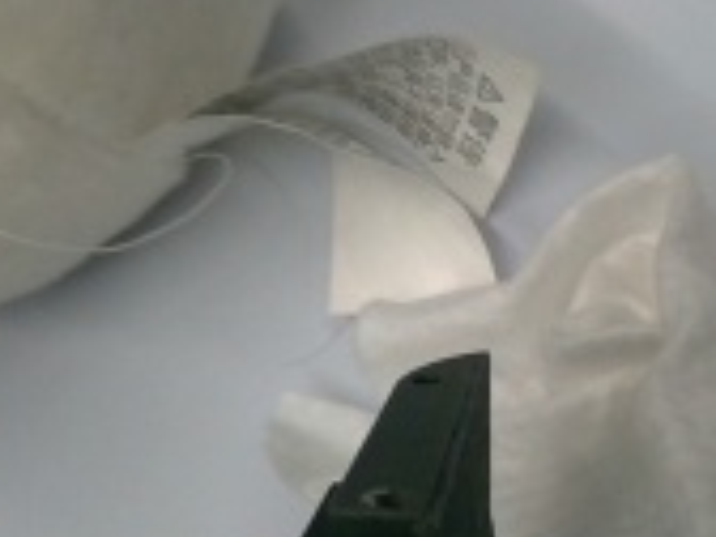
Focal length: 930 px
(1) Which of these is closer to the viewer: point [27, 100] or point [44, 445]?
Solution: point [27, 100]
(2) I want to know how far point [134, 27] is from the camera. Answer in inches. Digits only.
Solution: 6.9
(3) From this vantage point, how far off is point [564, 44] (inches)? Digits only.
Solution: 7.7
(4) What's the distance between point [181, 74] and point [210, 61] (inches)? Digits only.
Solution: 0.3
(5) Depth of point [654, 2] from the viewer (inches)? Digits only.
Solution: 7.6
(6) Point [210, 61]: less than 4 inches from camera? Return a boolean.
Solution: False
